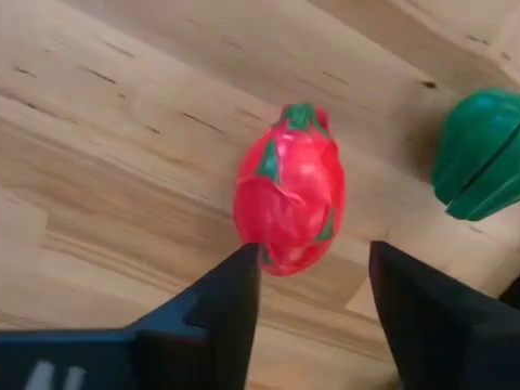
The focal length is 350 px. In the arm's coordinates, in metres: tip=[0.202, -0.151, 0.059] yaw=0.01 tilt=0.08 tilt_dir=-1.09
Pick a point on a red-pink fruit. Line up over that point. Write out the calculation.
Red-pink fruit: at (290, 204)
Where the gripper would land: (314, 230)
Gap right in the picture ≈ -0.009 m
Gap up in the picture ≈ 0.010 m
Picture right, in the arm's axes = (cos(yaw), sin(yaw)) = (cos(0.01), sin(0.01)) = (1.000, 0.010)
Picture up, in the arm's axes = (-sin(yaw), cos(yaw)) = (-0.010, 1.000)
Move = gap right * picture right + gap up * picture up = -0.009 * (1.000, 0.010) + 0.010 * (-0.010, 1.000) = (-0.009, 0.010) m
Target = tip + move = (0.202, -0.151) + (-0.009, 0.010) = (0.193, -0.141) m
Length of the move = sqrt((-0.009)^2 + 0.010^2) = 0.013 m
Already lined up (within 0.02 m)? 0.013 < 0.02, so yes
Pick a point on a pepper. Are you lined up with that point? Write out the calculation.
Pepper: at (497, 159)
Where the gripper would land: (314, 230)
Gap right in the picture ≈ 0.073 m
Gap up in the picture ≈ 0.019 m
Picture right, in the arm's axes = (cos(yaw), sin(yaw)) = (cos(0.01), sin(0.01)) = (1.000, 0.010)
Picture up, in the arm's axes = (-sin(yaw), cos(yaw)) = (-0.010, 1.000)
Move = gap right * picture right + gap up * picture up = 0.073 * (1.000, 0.010) + 0.019 * (-0.010, 1.000) = (0.073, 0.020) m
Target = tip + move = (0.202, -0.151) + (0.073, 0.020) = (0.275, -0.131) m
Length of the move = sqrt(0.073^2 + 0.020^2) = 0.076 m
Lined up (within 0.02 m)? 0.076 >= 0.02, so no
